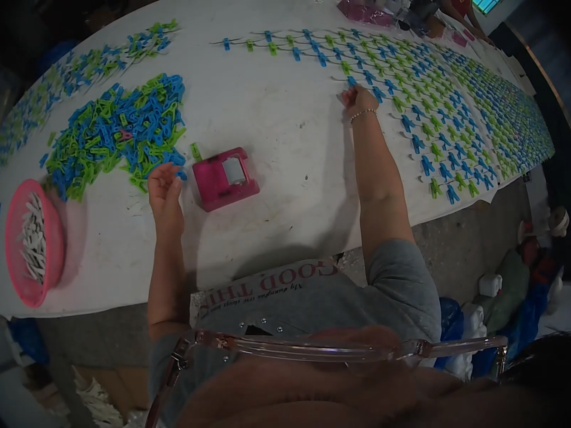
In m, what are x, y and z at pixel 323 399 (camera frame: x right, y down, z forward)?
(0.044, 0.194, 0.167)

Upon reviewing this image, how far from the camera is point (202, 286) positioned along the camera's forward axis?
0.404 m

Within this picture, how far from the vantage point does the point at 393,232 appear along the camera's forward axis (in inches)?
11.45

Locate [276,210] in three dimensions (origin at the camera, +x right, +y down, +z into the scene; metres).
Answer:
(-0.017, -0.008, 0.439)

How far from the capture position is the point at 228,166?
0.408 m

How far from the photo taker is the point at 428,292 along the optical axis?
195mm

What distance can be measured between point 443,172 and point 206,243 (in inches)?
25.02

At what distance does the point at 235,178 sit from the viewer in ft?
1.326

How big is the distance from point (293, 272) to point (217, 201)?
0.648 ft

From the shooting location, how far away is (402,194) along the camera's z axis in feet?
1.157

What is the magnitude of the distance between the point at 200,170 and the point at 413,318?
1.364 feet

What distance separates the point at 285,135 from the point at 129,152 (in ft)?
1.194

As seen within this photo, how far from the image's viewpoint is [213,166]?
402 millimetres

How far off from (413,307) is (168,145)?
20.48 inches

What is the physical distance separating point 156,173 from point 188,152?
0.135 metres

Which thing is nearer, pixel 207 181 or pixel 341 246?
pixel 207 181

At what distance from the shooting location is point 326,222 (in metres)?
0.448

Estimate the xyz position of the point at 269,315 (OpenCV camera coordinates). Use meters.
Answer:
(-0.019, 0.124, 0.249)

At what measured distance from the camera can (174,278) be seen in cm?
35.2
